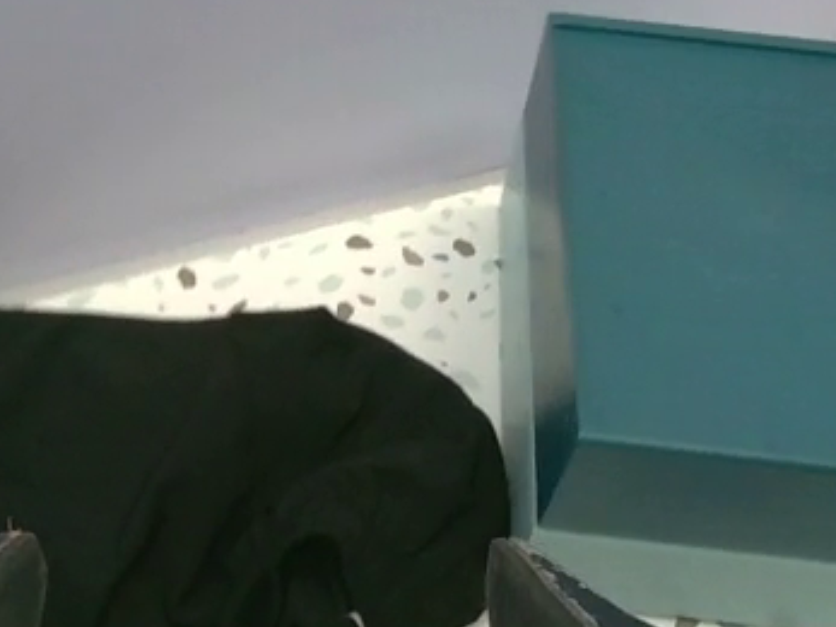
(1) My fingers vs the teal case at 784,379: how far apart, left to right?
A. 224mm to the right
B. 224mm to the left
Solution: A
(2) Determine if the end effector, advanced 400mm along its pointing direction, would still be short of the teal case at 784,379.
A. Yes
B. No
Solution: B
